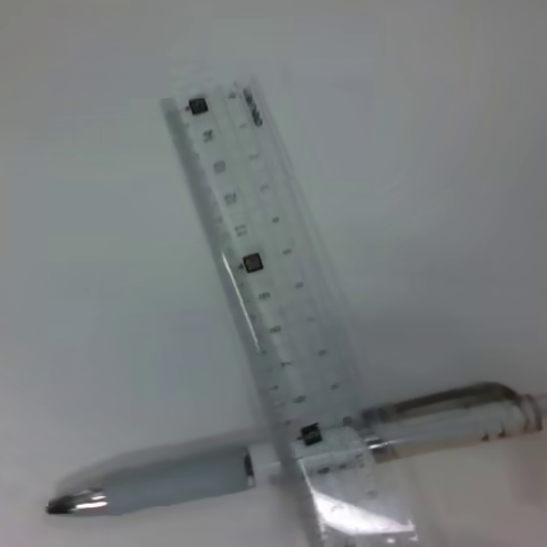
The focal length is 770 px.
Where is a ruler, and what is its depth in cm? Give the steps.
Location: (290, 316)
Edges: (241, 338), (340, 306)
Size in pixels = sqrt((340 - 241)^2 + (338 - 306)^2) = 104 px
Real size: about 3.1 cm
Depth = focal length * real size / size in pixels = 770 * 3.1 / 104 = 23.0 cm
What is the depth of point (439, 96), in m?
0.24
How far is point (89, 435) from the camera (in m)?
0.22
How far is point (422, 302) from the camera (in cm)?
23.0
